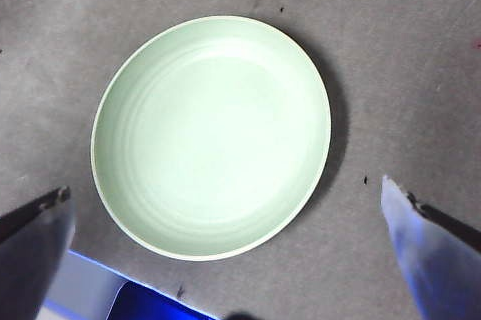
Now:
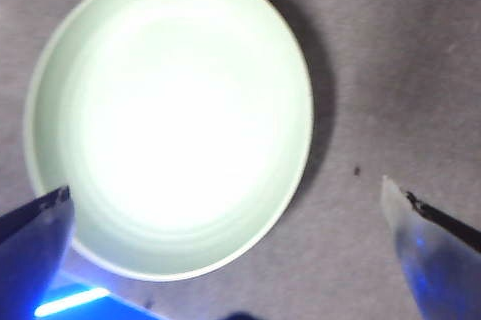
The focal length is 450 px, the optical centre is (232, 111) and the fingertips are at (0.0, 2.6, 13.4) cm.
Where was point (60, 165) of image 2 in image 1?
[114, 169]
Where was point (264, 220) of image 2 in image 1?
[286, 215]
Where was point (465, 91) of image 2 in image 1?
[451, 120]
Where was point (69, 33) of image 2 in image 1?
[133, 65]
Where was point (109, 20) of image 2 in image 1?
[167, 56]
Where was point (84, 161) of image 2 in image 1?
[135, 165]
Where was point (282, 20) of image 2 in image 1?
[309, 57]
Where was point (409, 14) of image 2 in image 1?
[406, 62]
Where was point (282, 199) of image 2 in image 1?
[302, 199]
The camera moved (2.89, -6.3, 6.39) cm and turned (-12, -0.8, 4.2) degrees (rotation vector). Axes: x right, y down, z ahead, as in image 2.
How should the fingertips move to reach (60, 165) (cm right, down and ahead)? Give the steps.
Same point in image 1: (114, 169)
Lens distortion: small
With the camera's turn undone = (114, 169) rotated by (12, 0.8, -4.2) degrees = (123, 83)
Parallax in y = 83 - 165 = -82 px
Pixels from centre = 83 - 111 = -28 px
Depth = (focal length × move down - pixels from centre × move ahead) / parallax = (450 × (-6.3) - (-28) × 6.39) / (-82) = (-2835 - (-178.92)) / (-82) = -2656.08 / (-82) = 32.4 cm
Right of the camera = (x - centre x) × depth / focal length = (60 - 232) × 32.4 / 450 = -12.4 cm
Down from the camera = (y - centre y) × depth / focal length = (165 - 111) × 32.4 / 450 = 3.9 cm
Offset = (right, down, depth) - fingertips = (-12.4, 3.9, 32.4) - (0.0, 2.6, 13.4) = (-12.4, 1.3, 19.0) cm
If I closed now, would that point be between the fingertips? no
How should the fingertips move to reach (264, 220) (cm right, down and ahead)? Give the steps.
Same point in image 1: (286, 215)
Lens distortion: small
With the camera's turn undone = (286, 215) rotated by (12, 0.8, -4.2) degrees = (295, 115)
Parallax in y = 115 - 220 = -105 px
Pixels from centre = 115 - 111 = 4 px
Depth = (focal length × move down - pixels from centre × move ahead) / parallax = (450 × (-6.3) - 4 × 6.39) / (-105) = (-2835 - 25.56) / (-105) = -2860.56 / (-105) = 27.2 cm
Right of the camera = (x - centre x) × depth / focal length = (264 - 232) × 27.2 / 450 = 1.9 cm
Down from the camera = (y - centre y) × depth / focal length = (220 - 111) × 27.2 / 450 = 6.6 cm
Offset = (right, down, depth) - fingertips = (1.9, 6.6, 27.2) - (0.0, 2.6, 13.4) = (1.9, 4.0, 13.8) cm
If I closed now, would that point be between the fingertips? no
